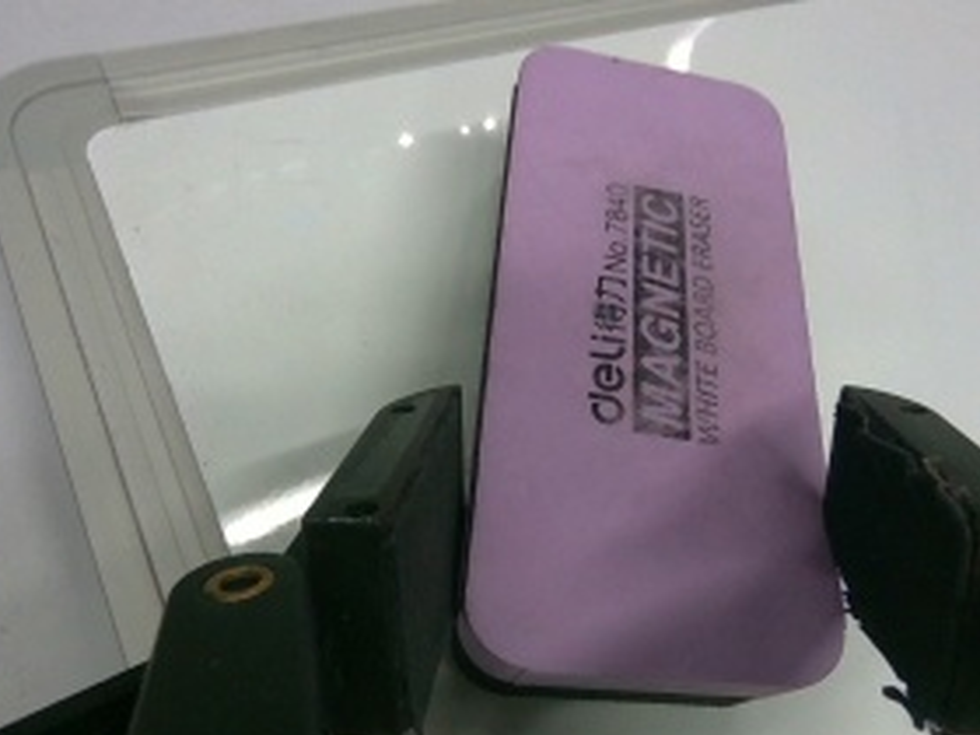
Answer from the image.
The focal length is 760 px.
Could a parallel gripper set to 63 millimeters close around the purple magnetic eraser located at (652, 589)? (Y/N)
Y
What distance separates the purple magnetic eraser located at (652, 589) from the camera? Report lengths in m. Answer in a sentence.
The purple magnetic eraser located at (652, 589) appears at a camera distance of 0.090 meters.
